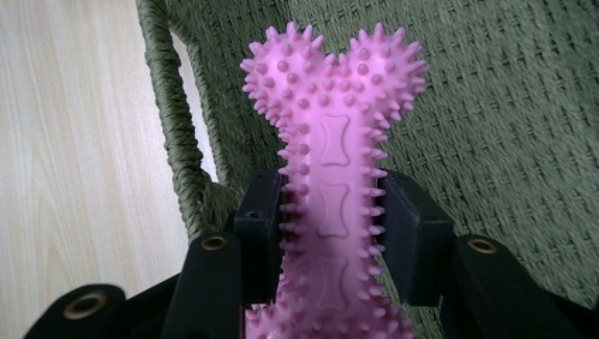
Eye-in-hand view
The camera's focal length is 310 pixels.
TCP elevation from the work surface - 112 millimeters
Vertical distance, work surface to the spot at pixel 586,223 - 0 millimeters
